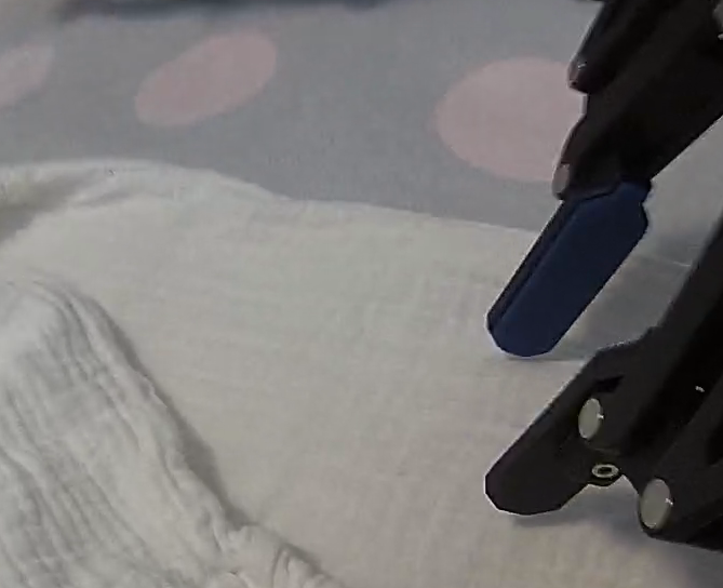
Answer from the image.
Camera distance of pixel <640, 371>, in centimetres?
about 13 centimetres
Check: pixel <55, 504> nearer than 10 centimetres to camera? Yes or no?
no
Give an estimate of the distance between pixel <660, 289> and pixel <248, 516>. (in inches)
about 5 inches
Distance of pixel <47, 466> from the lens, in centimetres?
about 20 centimetres
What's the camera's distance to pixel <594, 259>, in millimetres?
about 183 millimetres
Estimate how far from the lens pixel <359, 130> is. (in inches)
about 11 inches
